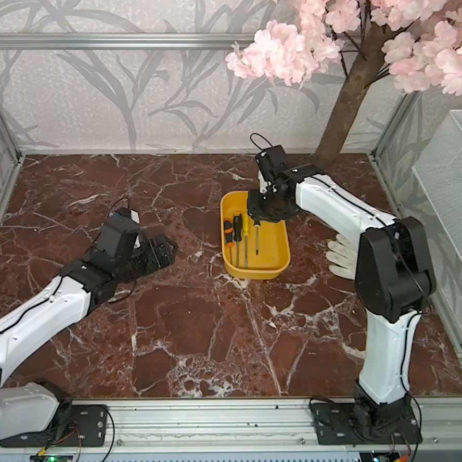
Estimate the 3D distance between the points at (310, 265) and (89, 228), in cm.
59.2
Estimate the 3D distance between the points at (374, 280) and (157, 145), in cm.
84.4
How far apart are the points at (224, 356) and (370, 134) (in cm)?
83.9
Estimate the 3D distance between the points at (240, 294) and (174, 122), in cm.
55.3
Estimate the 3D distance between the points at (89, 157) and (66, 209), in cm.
20.5
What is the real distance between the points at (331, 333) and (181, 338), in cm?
34.1
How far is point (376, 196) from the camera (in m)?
1.142
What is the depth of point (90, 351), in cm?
84.3
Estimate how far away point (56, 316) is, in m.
0.535
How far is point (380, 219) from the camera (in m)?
0.564
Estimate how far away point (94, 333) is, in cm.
87.0
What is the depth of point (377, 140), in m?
1.232
